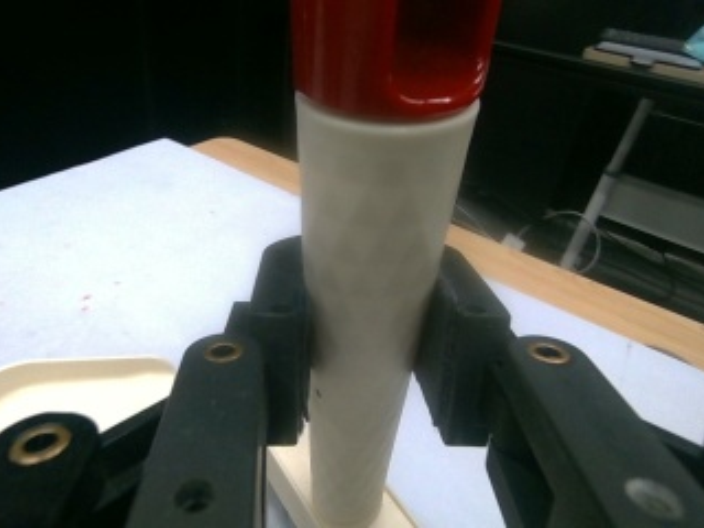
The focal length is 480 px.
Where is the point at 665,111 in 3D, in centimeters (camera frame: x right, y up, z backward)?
(84.9, 41.7, -135.5)

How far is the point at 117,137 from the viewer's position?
124.1 centimetres

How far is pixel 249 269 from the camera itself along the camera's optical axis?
0.374m

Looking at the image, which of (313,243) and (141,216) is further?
(141,216)

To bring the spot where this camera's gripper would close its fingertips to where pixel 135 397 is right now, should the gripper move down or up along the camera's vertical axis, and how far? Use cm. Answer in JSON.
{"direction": "down", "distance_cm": 6.9}

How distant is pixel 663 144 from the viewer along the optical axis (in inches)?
56.13

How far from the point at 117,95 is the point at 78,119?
0.129 metres

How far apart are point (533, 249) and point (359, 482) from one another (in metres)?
1.714

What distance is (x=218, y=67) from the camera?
1.359 m

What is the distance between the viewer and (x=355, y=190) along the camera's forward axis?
6.8 centimetres

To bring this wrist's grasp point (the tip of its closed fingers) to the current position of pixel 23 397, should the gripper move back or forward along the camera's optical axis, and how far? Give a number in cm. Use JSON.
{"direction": "forward", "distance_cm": 13.5}

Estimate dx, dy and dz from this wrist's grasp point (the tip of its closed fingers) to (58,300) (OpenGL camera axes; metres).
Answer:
(-0.202, -0.018, -0.201)

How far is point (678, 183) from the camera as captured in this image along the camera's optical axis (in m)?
1.451

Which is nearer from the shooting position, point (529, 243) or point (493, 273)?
point (493, 273)

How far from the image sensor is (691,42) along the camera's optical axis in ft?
3.550

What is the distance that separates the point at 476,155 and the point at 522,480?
1914mm

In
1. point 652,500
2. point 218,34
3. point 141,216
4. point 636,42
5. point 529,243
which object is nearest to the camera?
point 652,500

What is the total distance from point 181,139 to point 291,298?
152.4 cm

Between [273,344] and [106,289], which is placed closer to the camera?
[273,344]

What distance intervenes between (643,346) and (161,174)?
45.3cm

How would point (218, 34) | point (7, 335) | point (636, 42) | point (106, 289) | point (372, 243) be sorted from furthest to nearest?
point (218, 34), point (636, 42), point (106, 289), point (7, 335), point (372, 243)

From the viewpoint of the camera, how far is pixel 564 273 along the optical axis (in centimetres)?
46.2

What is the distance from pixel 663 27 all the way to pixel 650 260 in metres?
0.803

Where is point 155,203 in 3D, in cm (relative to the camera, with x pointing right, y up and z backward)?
(-18.3, 5.6, -43.2)

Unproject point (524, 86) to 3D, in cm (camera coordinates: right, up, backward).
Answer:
(57.5, 59.4, -164.0)

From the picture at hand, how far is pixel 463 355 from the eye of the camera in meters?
0.078

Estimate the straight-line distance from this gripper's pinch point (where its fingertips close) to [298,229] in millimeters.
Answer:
325
